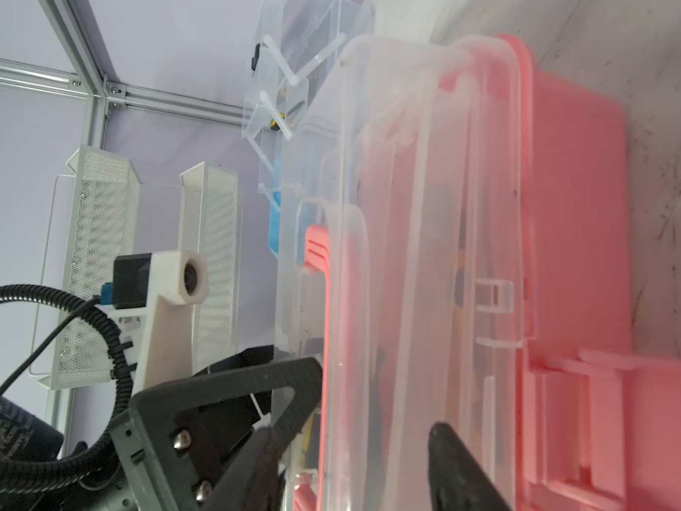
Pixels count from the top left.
Say the depth of the point at (x=3, y=479). [cm] 16.8 centimeters
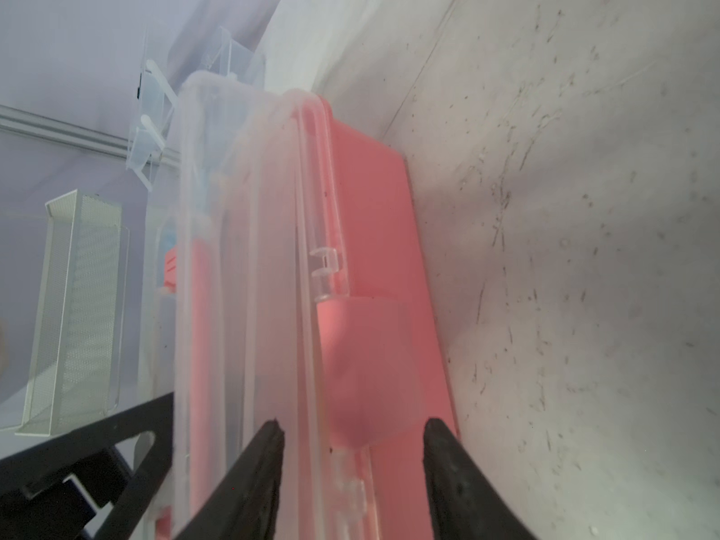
Say the depth of the point at (x=589, y=192). [cm] 12.8 centimeters
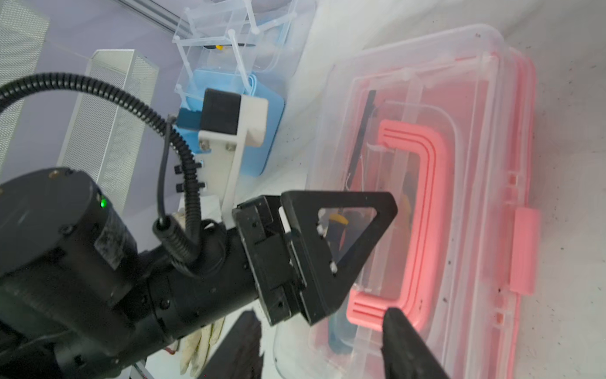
Say the depth of the point at (x=78, y=221). [cm] 13.8 centimeters
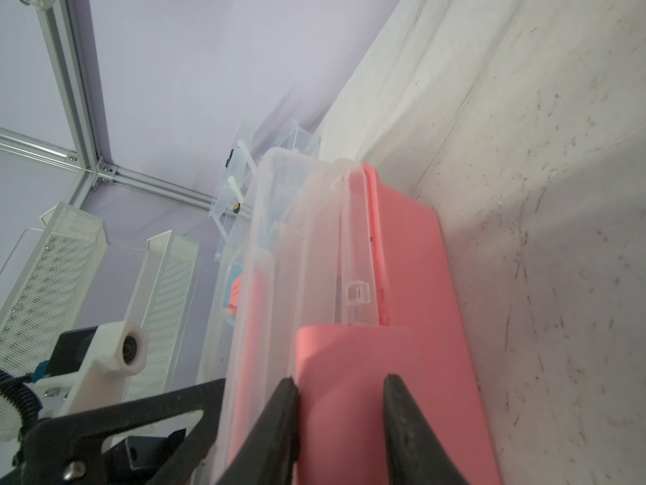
Say the depth of the point at (x=84, y=157). [cm] 60.3 centimeters
